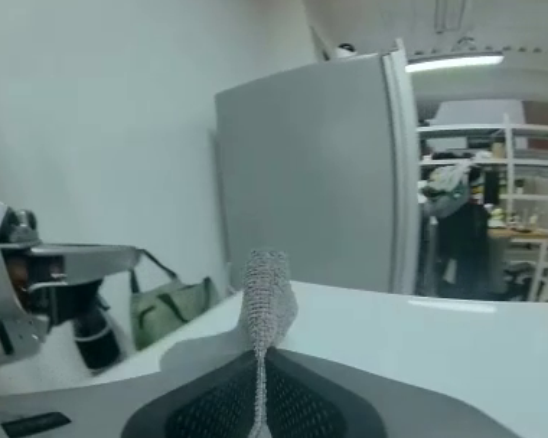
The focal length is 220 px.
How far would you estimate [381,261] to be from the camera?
0.54 metres

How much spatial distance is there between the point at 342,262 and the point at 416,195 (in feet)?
0.84

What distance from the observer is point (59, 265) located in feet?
0.41

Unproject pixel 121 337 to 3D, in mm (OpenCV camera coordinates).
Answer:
(-414, 320, 465)

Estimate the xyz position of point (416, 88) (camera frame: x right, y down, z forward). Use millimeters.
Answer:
(2269, -2109, 2919)

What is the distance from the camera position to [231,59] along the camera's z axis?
909 millimetres

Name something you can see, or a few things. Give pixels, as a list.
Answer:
- grey cloth [267, 280]

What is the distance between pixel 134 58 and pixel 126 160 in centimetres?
34.4

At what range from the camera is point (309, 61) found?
1124 mm

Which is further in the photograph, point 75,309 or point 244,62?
point 244,62

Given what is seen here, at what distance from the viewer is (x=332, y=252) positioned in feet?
1.92

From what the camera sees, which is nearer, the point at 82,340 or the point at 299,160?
the point at 82,340

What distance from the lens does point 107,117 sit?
1.600 feet

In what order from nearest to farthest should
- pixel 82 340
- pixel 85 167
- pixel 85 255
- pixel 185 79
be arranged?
pixel 85 255 → pixel 82 340 → pixel 85 167 → pixel 185 79

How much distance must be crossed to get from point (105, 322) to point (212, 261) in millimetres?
451

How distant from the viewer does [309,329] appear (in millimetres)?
204

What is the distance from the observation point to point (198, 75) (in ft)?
2.47

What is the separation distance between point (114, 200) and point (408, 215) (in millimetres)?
765
